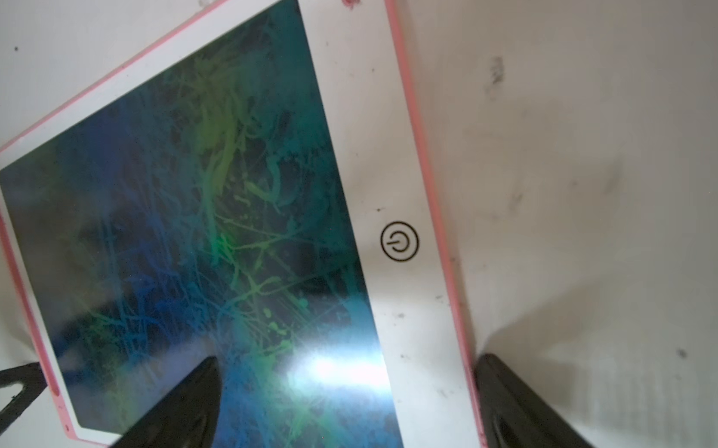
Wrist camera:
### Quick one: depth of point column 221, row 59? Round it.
about 4 inches

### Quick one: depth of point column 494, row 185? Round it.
about 4 inches

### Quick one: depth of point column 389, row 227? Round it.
about 4 inches

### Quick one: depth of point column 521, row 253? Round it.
about 4 inches

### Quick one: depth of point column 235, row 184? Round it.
about 4 inches

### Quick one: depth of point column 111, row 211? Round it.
about 5 inches

